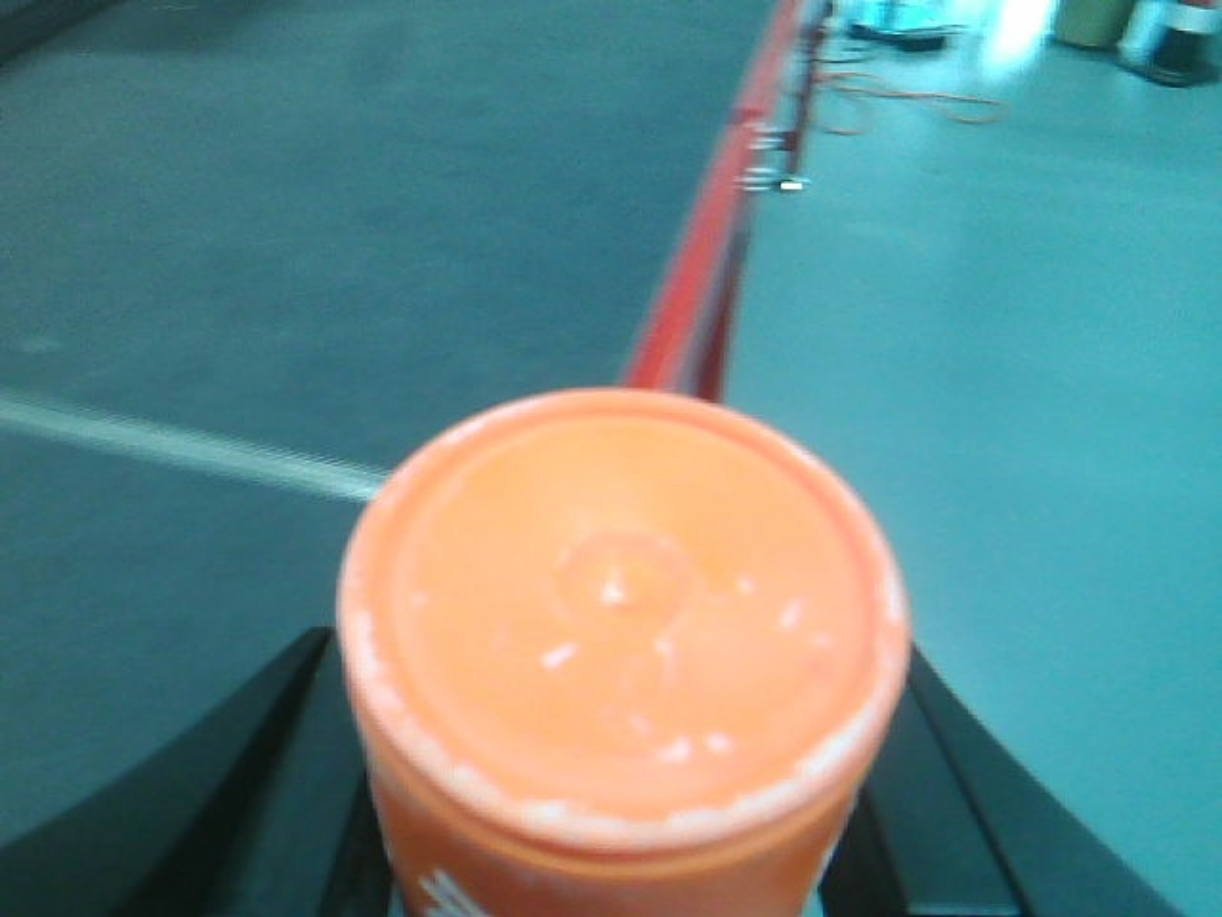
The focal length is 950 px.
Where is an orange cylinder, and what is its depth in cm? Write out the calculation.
Pixel: (621, 612)
Edge pixels: (342, 652), (907, 652)
Span in pixels = 907 - 342 = 565 px
Actual span: about 4.9 cm
Distance from the camera = focal length * actual span / span in pixels = 950 * 4.9 / 565 = 8.2 cm
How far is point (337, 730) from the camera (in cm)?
9.6
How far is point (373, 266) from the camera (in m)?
0.79
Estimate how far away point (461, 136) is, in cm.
95.8
